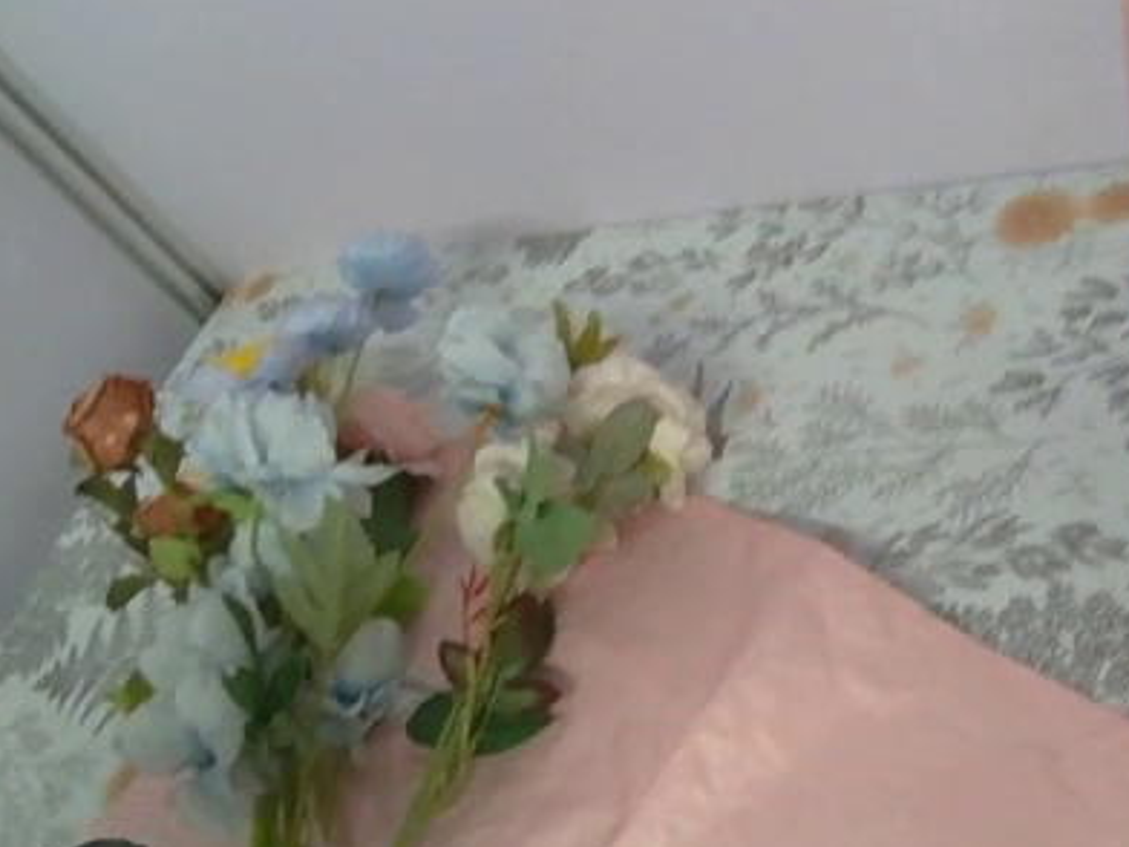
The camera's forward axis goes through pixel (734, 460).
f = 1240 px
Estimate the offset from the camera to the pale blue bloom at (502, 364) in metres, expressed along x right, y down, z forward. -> -0.098, -0.041, 0.525
